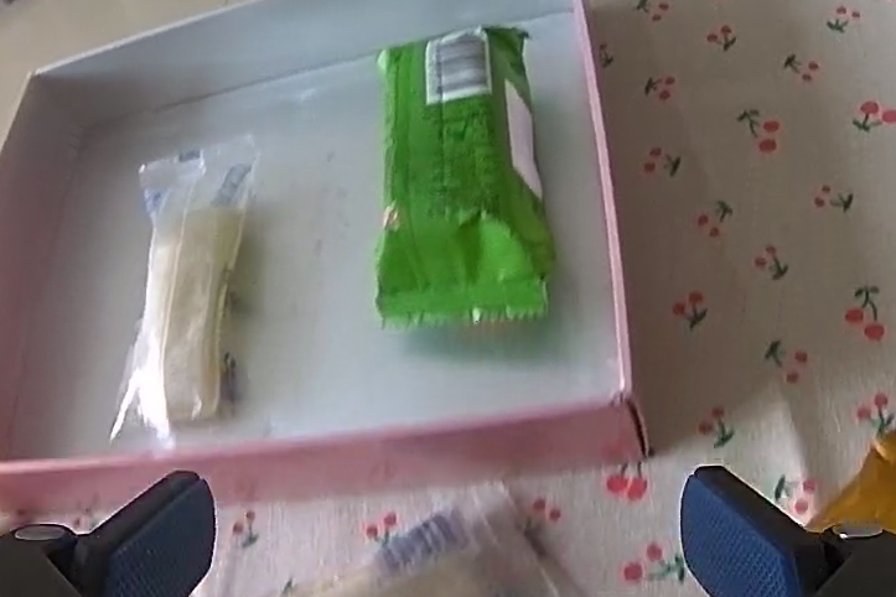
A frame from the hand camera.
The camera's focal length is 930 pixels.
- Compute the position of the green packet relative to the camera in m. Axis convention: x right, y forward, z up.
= (0.006, 0.273, 0.004)
